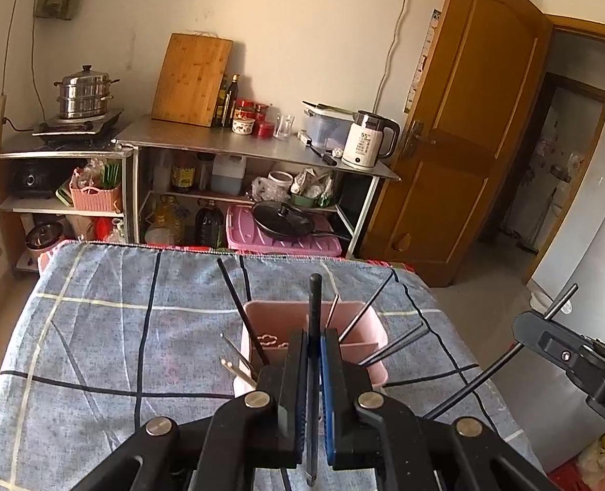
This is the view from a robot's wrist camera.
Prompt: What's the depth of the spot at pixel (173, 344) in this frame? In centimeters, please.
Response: I'd estimate 39.9cm.

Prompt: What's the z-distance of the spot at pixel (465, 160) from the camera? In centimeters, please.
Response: It's 150.9cm away.

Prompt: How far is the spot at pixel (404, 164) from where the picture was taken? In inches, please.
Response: Maybe 57.0in.

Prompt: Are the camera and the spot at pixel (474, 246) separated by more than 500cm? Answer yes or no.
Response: No.

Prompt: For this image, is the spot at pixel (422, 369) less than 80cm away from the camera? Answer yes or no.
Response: Yes.

